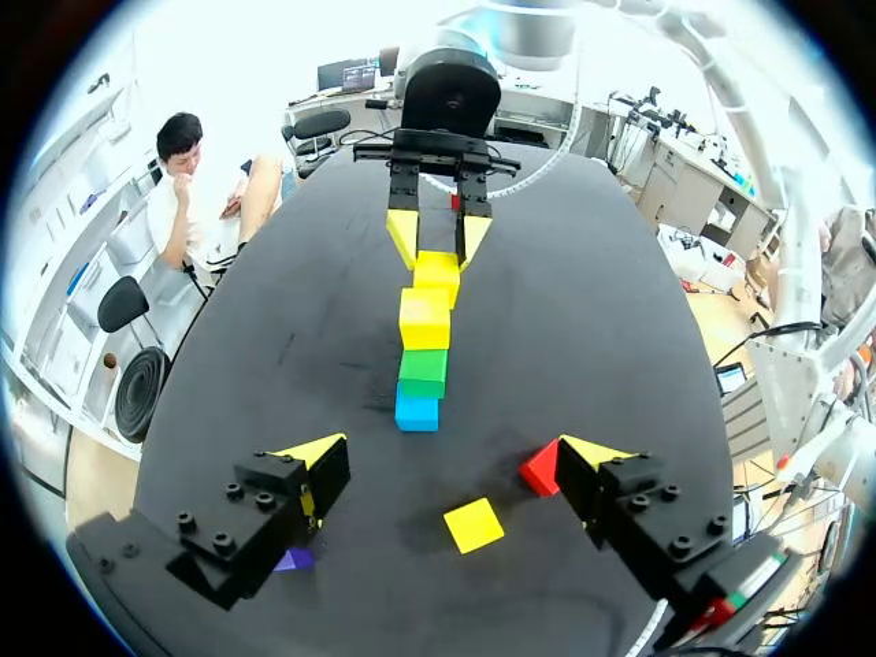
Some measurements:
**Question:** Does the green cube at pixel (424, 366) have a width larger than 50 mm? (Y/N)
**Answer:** N

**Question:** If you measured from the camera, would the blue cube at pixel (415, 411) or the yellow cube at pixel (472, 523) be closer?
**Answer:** the yellow cube

